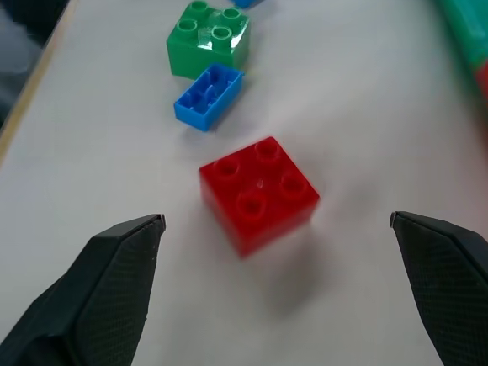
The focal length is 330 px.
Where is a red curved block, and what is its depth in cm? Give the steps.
Location: (257, 192)
Edges: (236, 151), (281, 234)
Apparent span = √((281 - 236)² + (234 - 151)²) = 94 px
True span ≈ 3.5 cm
Distance = focal length × true span / apparent span = 330 × 3.5 / 94 = 12.3 cm
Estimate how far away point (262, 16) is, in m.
0.21
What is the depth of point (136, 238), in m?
0.08
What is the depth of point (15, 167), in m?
0.14
